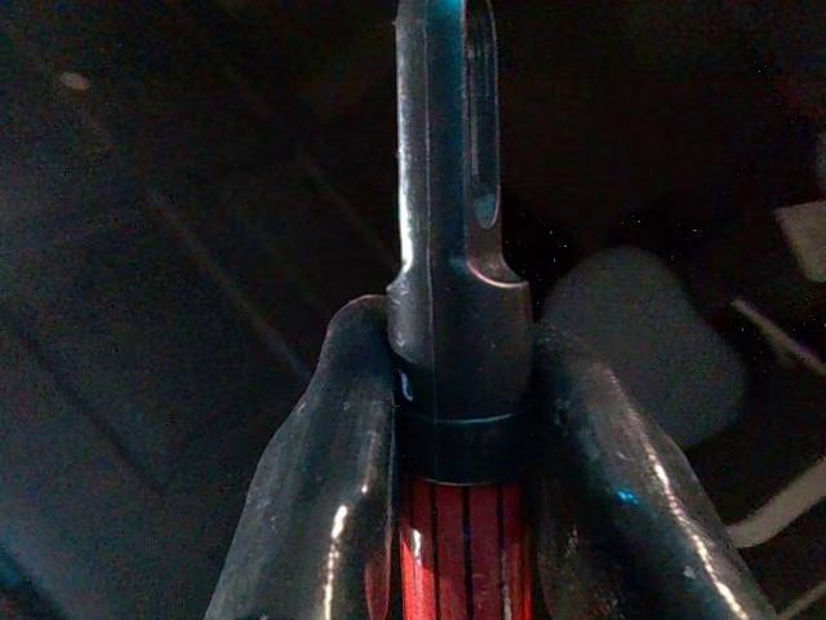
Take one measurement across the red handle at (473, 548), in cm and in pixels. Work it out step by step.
Physical size: about 2.0 cm
Endpoints: (402, 548), (525, 548)
Apparent size = 525 - 402 = 123 px
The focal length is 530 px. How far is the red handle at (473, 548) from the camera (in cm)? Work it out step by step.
Depth = focal length * physical size / apparent size = 530 * 2.0 / 123 = 8.6 cm
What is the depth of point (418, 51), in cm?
6.8
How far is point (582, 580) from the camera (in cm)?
6.2
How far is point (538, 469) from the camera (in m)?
0.074
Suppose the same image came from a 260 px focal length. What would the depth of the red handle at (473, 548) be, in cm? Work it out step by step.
Depth = focal length * physical size / apparent size = 260 * 2.0 / 123 = 4.2 cm
